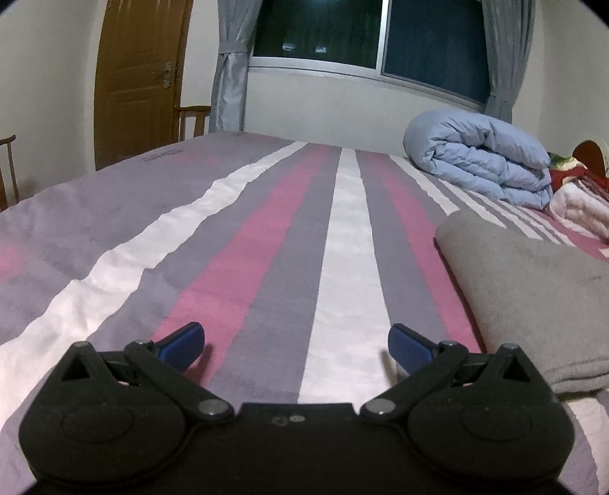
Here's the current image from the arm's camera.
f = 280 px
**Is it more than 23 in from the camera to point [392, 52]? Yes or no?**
Yes

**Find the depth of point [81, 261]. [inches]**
8.5

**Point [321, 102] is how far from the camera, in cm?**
152.4

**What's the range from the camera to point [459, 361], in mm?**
78

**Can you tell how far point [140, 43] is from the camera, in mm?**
1311

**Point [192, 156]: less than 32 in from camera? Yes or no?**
Yes

